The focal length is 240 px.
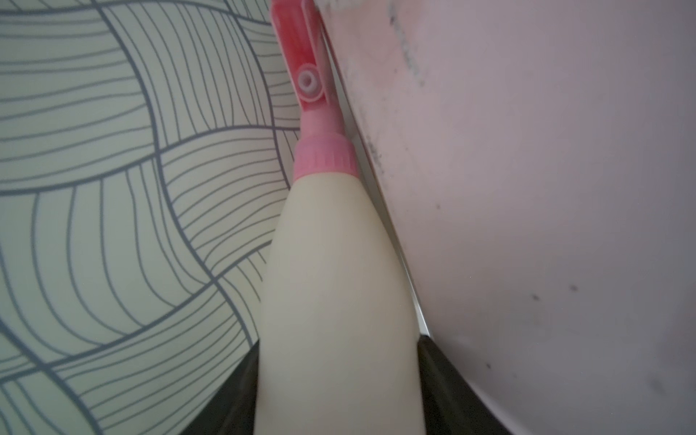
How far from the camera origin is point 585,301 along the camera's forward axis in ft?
0.159

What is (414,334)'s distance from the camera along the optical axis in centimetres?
8.0

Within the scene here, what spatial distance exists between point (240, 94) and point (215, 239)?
0.070 m

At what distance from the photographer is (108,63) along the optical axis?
0.325 feet

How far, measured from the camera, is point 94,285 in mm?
88

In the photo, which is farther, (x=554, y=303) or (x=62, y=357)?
(x=62, y=357)

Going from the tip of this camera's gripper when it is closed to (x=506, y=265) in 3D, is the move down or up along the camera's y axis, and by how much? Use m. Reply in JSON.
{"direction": "up", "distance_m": 0.038}

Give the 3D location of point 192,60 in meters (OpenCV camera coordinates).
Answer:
(-0.073, -0.068, 0.117)

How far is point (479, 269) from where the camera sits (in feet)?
0.207

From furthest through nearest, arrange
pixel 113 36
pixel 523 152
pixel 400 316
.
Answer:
pixel 113 36 → pixel 400 316 → pixel 523 152

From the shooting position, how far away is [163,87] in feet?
0.357

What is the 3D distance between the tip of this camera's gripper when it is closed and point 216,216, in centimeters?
7.8

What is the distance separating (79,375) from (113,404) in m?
0.015

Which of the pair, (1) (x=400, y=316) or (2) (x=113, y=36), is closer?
(1) (x=400, y=316)

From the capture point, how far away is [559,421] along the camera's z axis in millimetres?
61

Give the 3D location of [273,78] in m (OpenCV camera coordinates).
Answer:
(-0.038, -0.068, 0.133)

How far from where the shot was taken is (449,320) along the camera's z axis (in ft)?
0.252

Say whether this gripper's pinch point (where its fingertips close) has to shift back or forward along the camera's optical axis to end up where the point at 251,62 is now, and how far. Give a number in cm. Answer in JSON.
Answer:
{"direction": "forward", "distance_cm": 3.4}

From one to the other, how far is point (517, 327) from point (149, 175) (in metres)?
0.137

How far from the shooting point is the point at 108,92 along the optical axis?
0.098 metres

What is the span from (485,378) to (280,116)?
138mm

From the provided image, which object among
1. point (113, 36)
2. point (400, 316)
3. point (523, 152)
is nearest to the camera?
point (523, 152)

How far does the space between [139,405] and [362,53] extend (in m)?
0.136

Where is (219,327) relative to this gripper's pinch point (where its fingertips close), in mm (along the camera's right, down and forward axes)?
(-55, -3, 13)

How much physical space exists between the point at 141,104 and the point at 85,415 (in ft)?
0.359

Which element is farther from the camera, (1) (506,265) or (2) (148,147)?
(2) (148,147)

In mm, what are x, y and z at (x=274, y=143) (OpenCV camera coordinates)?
(-37, -34, 131)
